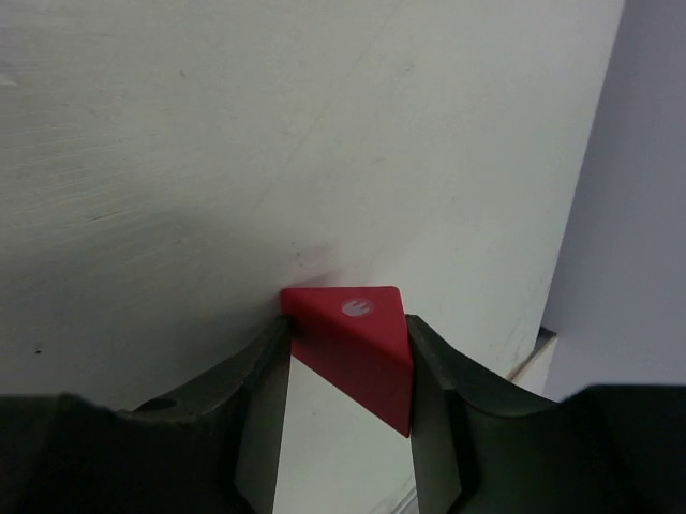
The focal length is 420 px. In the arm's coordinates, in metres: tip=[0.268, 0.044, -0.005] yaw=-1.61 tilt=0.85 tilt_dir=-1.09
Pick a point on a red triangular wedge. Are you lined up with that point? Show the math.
Red triangular wedge: at (359, 369)
Going straight down, the gripper lands at: (321, 298)
Error right in the picture ~ -0.016 m, ignoring height (the point only appears right of the landing spot because of the viewpoint)
Error up in the picture ~ -0.001 m
Picture right, in the arm's axes = (cos(yaw), sin(yaw)) = (cos(-1.61), sin(-1.61)) = (-0.039, -0.999)
Picture up, in the arm's axes = (-sin(yaw), cos(yaw)) = (0.999, -0.039)
Move = error right * picture right + error up * picture up = -0.016 * (-0.039, -0.999) + (-0.001) * (0.999, -0.039) = (0.000, 0.016) m
New position = tip + move = (0.268, 0.044) + (0.000, 0.016) = (0.268, 0.060) m
Distance to move = sqrt(0.000**2 + 0.016**2) = 0.016 m
Lined up (within 0.02 m)? 0.016 < 0.02, so yes
